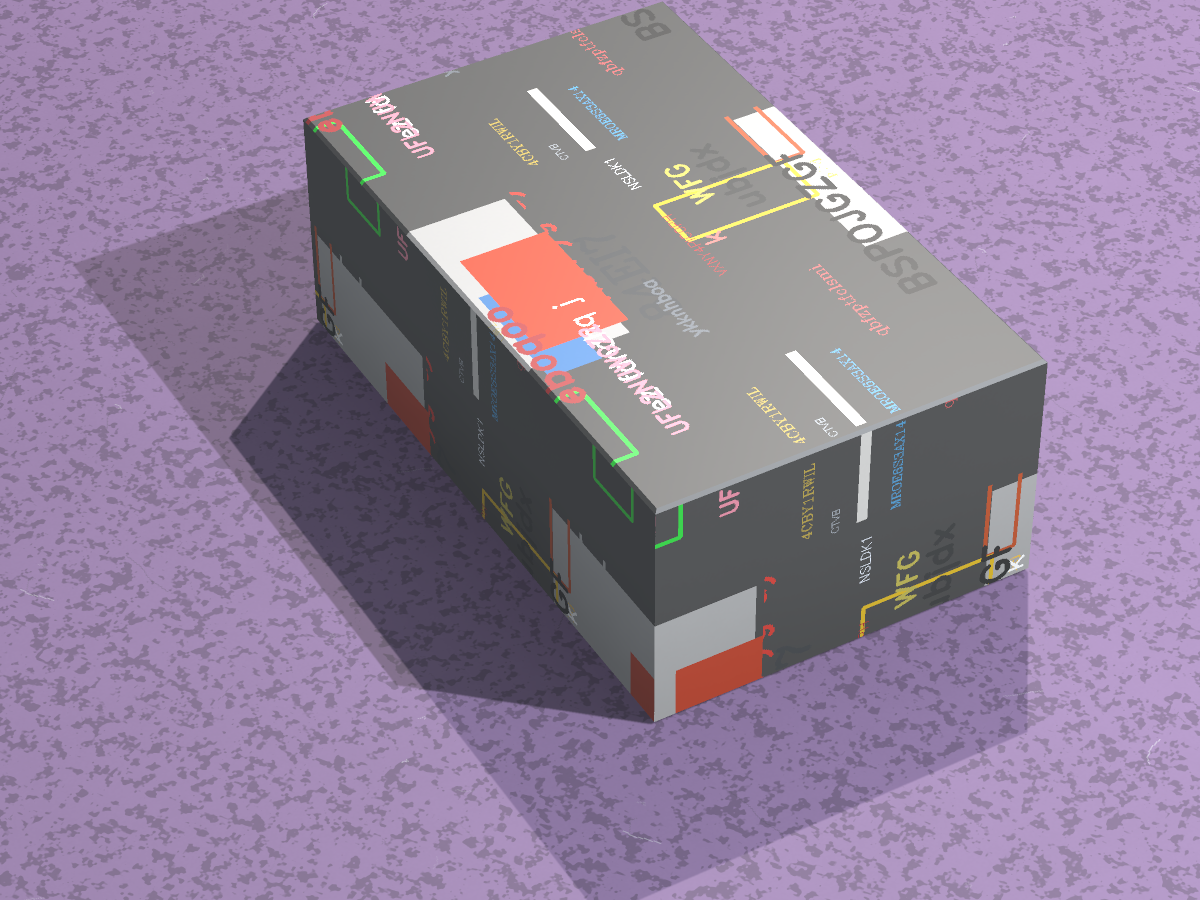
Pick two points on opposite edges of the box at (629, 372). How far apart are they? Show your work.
Real size ≈ 11.8 cm
Edge pixels: (472, 504), (856, 183)
Size in pixels = √((856 − 472)² + (504 − 183)²) = 500 px
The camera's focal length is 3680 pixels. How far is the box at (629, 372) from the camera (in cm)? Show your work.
Depth = focal length × real size ÷ size in pixels = 3680 × 11.8 ÷ 500 = 86.8 cm
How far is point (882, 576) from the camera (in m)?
0.826
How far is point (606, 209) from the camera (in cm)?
85.5
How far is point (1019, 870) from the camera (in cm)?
78.1
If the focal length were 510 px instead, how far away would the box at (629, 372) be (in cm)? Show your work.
Depth = focal length × real size ÷ size in pixels = 510 × 11.8 ÷ 500 = 12.0 cm
